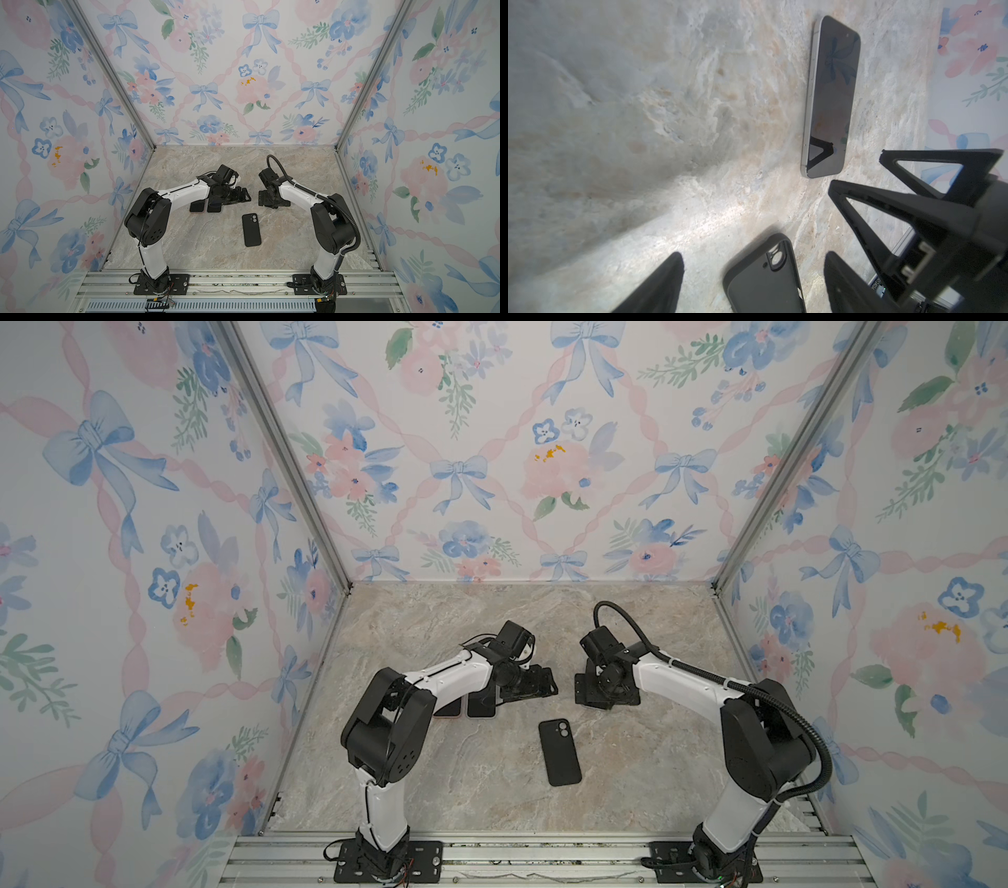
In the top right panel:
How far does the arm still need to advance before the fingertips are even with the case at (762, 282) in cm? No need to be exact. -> 5
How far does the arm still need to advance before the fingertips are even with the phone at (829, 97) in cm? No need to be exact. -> 13
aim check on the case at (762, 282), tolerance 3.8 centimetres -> no
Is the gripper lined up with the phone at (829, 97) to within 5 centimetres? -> no
